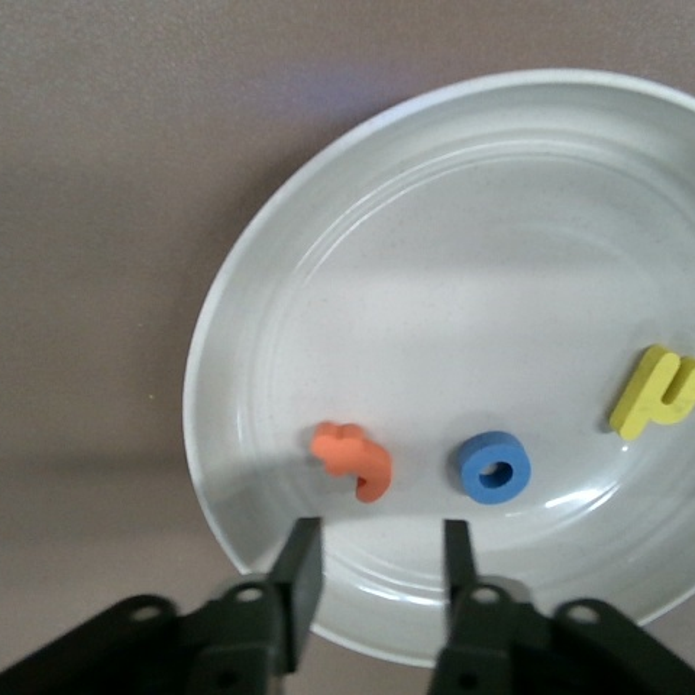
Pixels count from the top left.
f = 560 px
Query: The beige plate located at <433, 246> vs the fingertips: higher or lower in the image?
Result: The beige plate located at <433, 246> is higher in the image.
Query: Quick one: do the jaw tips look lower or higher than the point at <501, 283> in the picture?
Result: In the picture, the jaw tips appear lower than the point at <501, 283>.
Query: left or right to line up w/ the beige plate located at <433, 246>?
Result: Easy: right.
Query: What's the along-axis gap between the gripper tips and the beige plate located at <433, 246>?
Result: The beige plate located at <433, 246> is 11 millimetres ahead.
